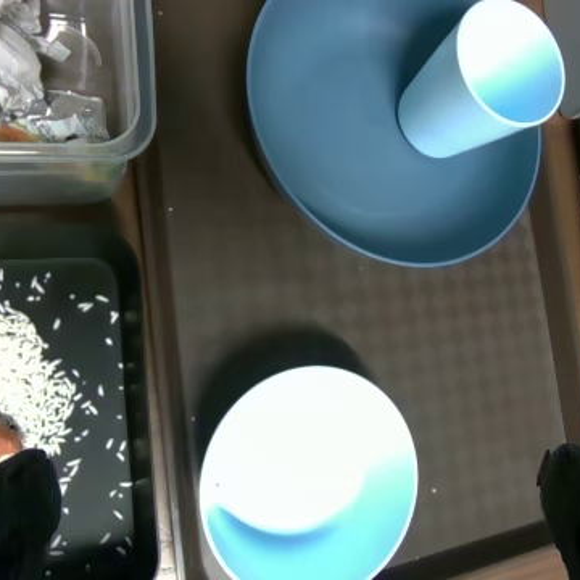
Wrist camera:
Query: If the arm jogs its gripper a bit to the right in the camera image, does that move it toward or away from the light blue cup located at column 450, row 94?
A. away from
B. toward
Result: B.
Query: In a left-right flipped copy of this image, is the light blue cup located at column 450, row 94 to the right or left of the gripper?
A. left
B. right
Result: A.
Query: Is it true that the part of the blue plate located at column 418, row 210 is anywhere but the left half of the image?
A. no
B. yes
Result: B.
